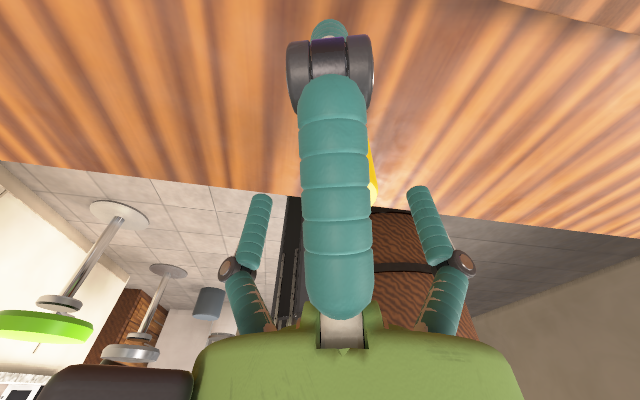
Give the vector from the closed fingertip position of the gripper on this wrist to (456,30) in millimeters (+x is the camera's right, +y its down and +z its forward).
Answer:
(110, -126, 73)

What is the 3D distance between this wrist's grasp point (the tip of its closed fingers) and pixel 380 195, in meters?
0.26

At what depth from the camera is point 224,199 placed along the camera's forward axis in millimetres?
1624

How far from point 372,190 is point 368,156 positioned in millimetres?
37

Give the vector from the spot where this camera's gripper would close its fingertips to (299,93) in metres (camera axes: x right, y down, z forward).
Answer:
(-0.013, 0.002, -0.087)

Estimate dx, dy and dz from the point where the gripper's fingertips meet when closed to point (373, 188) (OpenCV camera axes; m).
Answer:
(0.040, 0.012, 0.083)

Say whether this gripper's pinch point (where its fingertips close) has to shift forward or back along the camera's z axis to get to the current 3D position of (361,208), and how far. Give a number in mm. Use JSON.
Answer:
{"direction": "back", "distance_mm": 89}

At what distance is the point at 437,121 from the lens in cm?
27.1

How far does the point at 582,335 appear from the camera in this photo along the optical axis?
8.138 ft

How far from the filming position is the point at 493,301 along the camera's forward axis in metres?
3.24

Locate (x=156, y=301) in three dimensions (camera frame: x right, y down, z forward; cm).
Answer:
(-165.4, 102.7, 235.7)

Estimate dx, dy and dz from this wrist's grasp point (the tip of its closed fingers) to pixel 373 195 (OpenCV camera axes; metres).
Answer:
(0.042, 0.018, 0.090)

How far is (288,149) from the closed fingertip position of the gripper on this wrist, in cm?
18.7

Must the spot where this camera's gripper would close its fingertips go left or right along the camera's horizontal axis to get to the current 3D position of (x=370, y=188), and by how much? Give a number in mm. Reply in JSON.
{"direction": "right", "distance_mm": 37}

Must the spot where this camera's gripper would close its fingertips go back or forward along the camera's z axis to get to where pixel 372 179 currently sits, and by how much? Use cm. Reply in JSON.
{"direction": "forward", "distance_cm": 7.9}

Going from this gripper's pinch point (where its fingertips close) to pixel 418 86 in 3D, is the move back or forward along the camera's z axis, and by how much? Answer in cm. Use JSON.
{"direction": "forward", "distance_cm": 11.0}

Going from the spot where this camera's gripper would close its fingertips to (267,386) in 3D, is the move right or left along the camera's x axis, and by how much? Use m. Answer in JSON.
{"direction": "left", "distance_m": 0.017}

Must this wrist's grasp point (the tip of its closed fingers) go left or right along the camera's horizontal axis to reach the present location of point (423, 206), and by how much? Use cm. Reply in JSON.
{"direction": "right", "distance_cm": 5.0}
